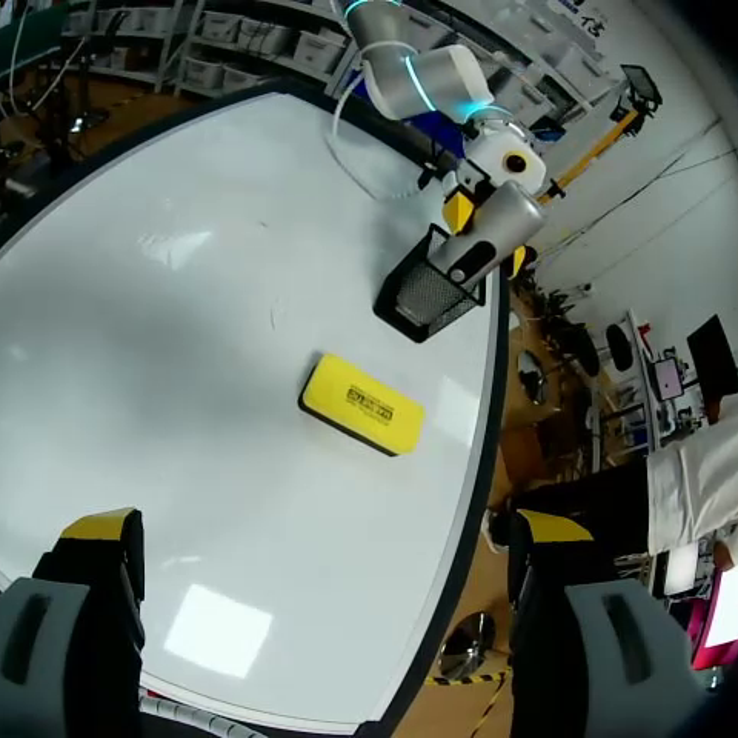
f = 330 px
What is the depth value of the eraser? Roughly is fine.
0.27m.
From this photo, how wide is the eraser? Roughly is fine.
0.05m.
